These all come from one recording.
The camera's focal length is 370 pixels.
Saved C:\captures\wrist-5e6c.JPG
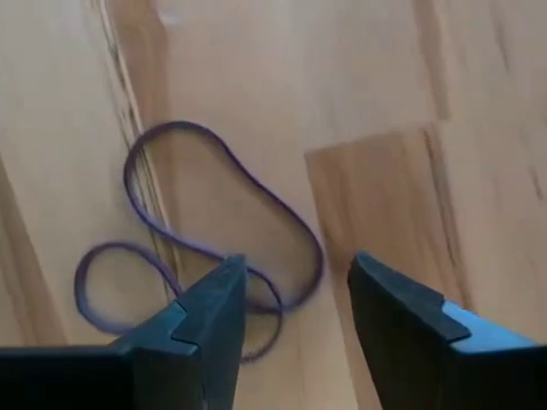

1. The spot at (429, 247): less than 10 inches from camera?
yes
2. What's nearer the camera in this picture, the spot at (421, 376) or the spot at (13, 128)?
The closer one is the spot at (421, 376).
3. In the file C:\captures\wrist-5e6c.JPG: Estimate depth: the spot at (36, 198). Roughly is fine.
I'd say 4 inches.
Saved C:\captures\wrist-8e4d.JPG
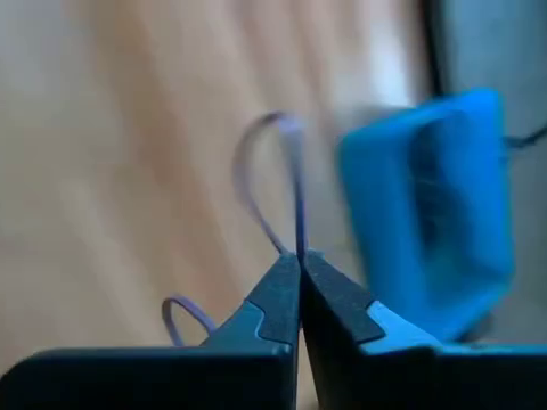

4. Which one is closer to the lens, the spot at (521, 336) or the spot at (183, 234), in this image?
The spot at (183, 234), by the look of it.
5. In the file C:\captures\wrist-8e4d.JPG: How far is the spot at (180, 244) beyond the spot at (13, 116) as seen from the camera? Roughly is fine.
It's 2 inches deeper.
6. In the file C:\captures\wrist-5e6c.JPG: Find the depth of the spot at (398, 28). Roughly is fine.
The depth is 4 inches.
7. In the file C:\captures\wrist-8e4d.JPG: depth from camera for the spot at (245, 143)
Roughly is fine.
About 10 inches.
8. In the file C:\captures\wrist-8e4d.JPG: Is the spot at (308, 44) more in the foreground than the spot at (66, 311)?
no
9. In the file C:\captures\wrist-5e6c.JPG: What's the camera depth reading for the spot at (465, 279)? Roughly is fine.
Approximately 5 inches.
